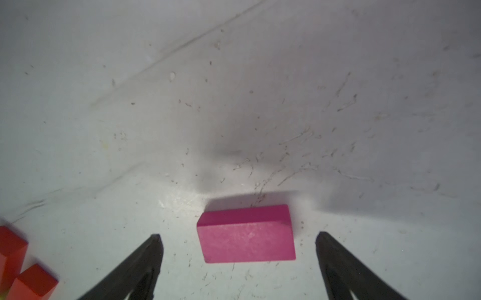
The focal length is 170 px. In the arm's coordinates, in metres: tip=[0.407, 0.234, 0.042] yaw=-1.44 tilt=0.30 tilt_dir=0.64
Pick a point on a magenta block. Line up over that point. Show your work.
Magenta block: at (246, 234)
Spot straight below the gripper: (241, 229)
Error right in the image ~ 0.003 m
Error up in the image ~ -0.003 m
Image right, in the arm's axes = (cos(yaw), sin(yaw)) = (cos(-1.44), sin(-1.44)) = (0.130, -0.991)
Image up, in the arm's axes = (-sin(yaw), cos(yaw)) = (0.991, 0.130)
Move = error right * image right + error up * image up = 0.003 * (0.130, -0.991) + (-0.003) * (0.991, 0.130) = (-0.003, -0.003) m
New position = tip + move = (0.407, 0.234) + (-0.003, -0.003) = (0.404, 0.231) m
Distance to move = sqrt((-0.003)**2 + (-0.003)**2) = 0.004 m
Lined up already (within 0.02 m)? 0.004 < 0.02, so yes
